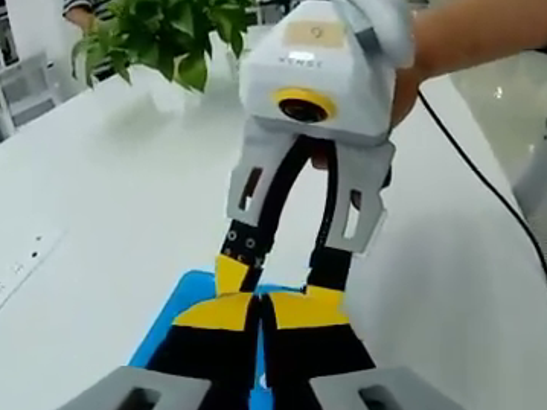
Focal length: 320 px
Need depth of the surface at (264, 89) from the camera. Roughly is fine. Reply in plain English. That's 13 cm.
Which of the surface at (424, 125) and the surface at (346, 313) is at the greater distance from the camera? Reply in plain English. The surface at (424, 125), by depth.
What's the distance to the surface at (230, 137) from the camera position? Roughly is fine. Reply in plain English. 55 cm.
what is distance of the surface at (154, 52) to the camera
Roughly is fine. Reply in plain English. 51 cm, roughly.
